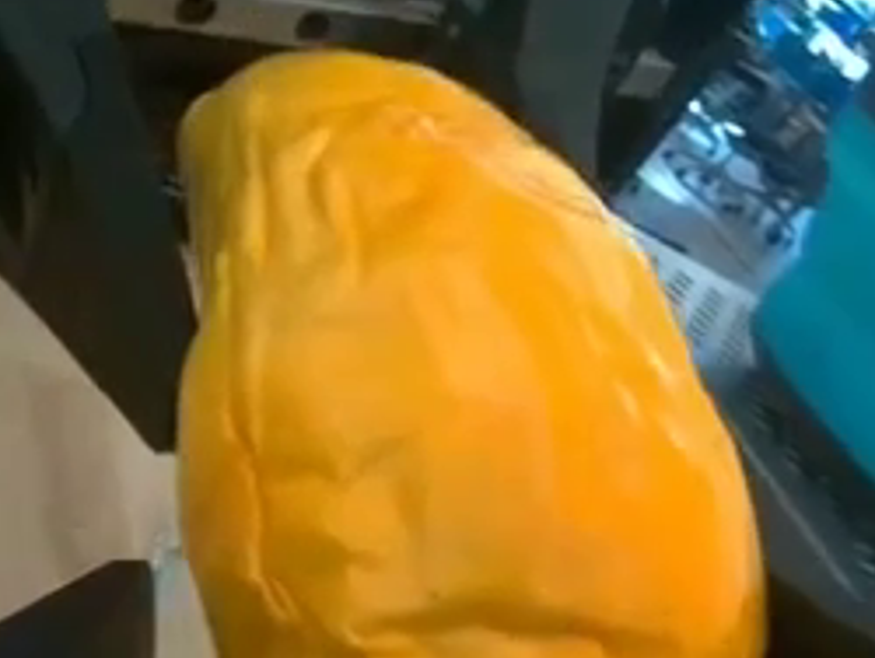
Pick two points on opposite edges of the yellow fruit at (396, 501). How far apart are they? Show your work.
Real size ≈ 4.5 cm
Edge pixels: (188, 508), (744, 491)
Size in the image = √((744 − 188)² + (508 − 491)²) = 556 px
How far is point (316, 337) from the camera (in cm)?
8.9
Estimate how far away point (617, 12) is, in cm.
17.8
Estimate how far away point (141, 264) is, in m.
0.126
